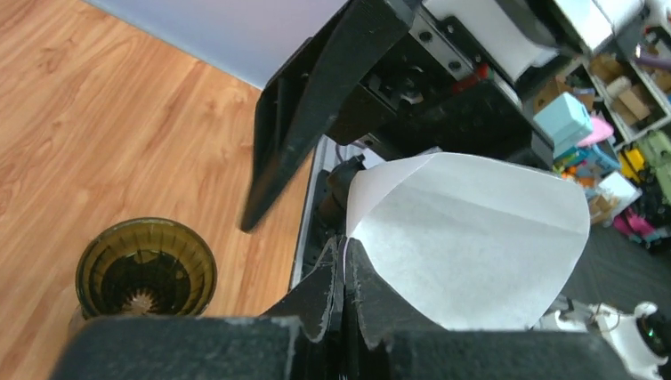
Give me the depth of the filter seen at (466, 241). (in centimetres) Digits only.
=> 15.1
What is the true 3D distance from the spot at (103, 183) to the spot at (392, 112) in centimetres? Digits only.
=> 46.5
Of the spot at (629, 298) and the spot at (523, 117), which one is farther from the camera?
=> spot at (629, 298)
